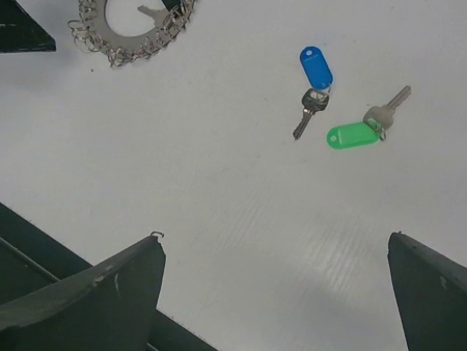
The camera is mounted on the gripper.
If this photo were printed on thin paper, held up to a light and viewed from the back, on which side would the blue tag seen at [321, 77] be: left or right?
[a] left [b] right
[a]
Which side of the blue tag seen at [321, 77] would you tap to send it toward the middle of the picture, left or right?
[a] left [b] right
[b]
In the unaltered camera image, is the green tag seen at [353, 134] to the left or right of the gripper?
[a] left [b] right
[b]
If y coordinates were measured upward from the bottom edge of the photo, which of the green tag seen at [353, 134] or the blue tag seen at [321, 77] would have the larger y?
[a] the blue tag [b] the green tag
[a]
